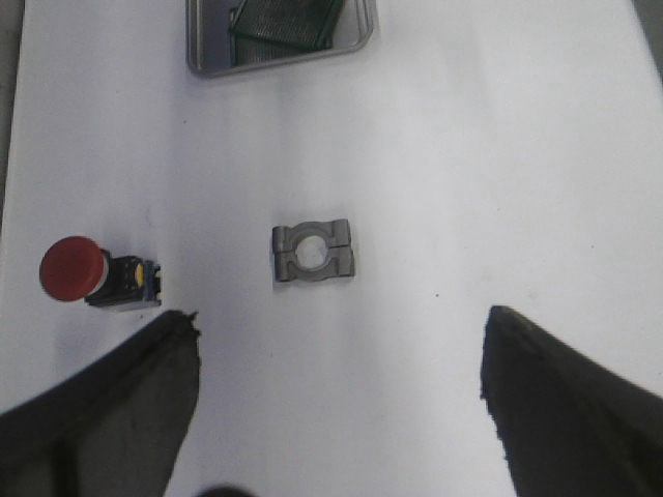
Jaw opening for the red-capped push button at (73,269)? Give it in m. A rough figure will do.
0.04 meters
